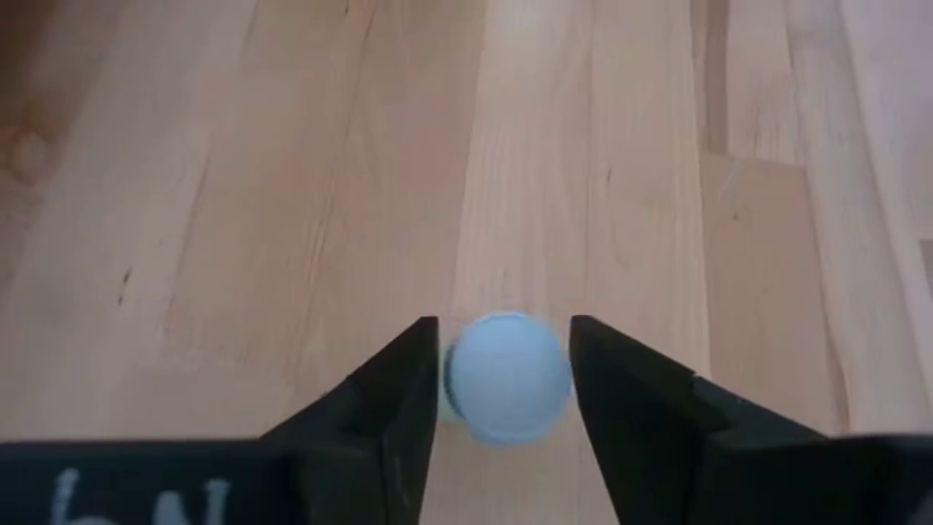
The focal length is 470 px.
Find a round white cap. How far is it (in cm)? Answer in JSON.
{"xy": [506, 378], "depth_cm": 9.3}
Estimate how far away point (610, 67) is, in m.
0.20
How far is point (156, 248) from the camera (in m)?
0.16
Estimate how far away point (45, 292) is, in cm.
14.9
